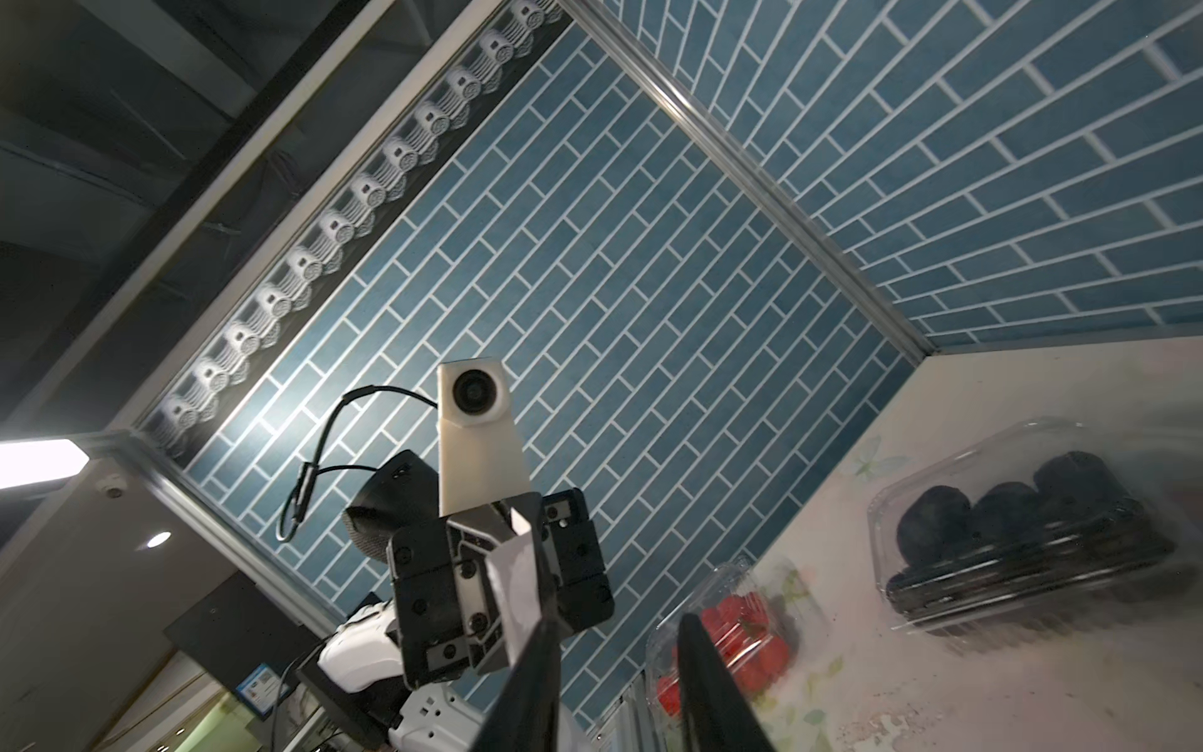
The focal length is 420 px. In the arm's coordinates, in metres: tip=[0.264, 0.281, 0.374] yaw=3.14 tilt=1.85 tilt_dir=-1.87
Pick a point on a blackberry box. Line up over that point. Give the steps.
Blackberry box: pixel (1017, 521)
Going straight down, the gripper lands: below the picture
Gap right in the picture ~ 0.187 m
Gap up in the picture ~ 0.248 m
Picture right, in the arm's axes = (cos(yaw), sin(yaw)) = (cos(3.14), sin(3.14)) = (-1.000, 0.002)
Picture up, in the arm's axes = (-sin(yaw), cos(yaw)) = (-0.002, -1.000)
Move = gap right * picture right + gap up * picture up = 0.187 * (-1.000, 0.002) + 0.248 * (-0.002, -1.000) = (-0.187, -0.248) m
Goal = tip + move = (0.264, 0.281) + (-0.187, -0.248) = (0.077, 0.033) m
Length of the move = sqrt((-0.187)**2 + (-0.248)**2) = 0.311 m
Lined up before the move (within 0.02 m)? 0.311 >= 0.02, so no
